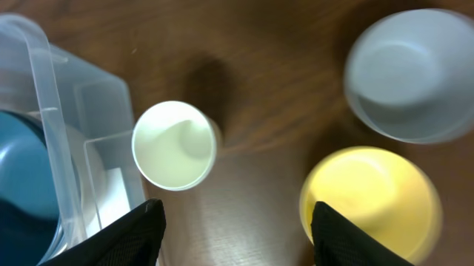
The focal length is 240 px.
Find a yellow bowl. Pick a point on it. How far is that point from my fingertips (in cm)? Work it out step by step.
Where the fingertips would meet: at (234, 220), depth ≈ 9.5 cm
Yellow bowl: at (371, 184), depth ≈ 26.5 cm
Ahead = object depth - fingertip depth = 26.5 - 9.5 = 17.0 cm
Right of the fingertips ≈ 15.2 cm
Down from the fingertips ≈ 2.3 cm
Distance = sqrt(ahead^2 + right^2 + down^2) = sqrt(17.0^2 + 15.2^2 + 2.3^2) = 22.9 cm
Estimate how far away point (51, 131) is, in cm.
17.5
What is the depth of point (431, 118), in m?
0.237
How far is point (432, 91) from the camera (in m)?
0.251
